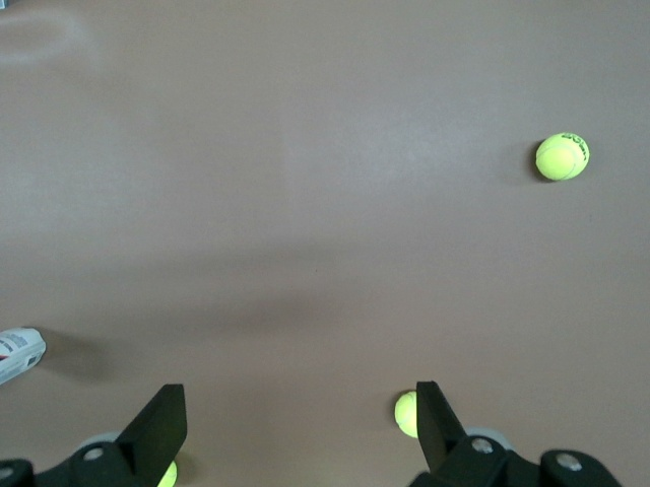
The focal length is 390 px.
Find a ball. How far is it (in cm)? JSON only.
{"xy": [563, 154], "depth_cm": 55.2}
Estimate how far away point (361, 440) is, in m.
0.687
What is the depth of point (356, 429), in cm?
68.4
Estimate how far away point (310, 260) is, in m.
0.644
